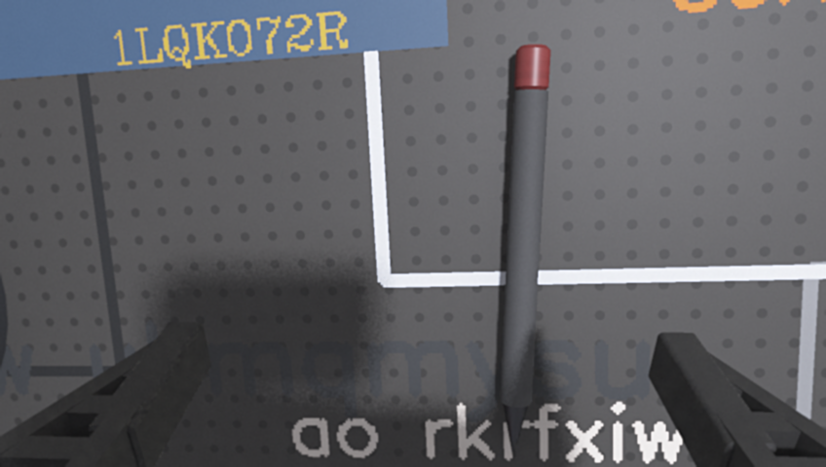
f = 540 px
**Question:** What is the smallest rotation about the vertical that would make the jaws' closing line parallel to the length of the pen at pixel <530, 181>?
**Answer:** Around 90 deg

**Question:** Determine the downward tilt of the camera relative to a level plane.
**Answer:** Around 79 deg

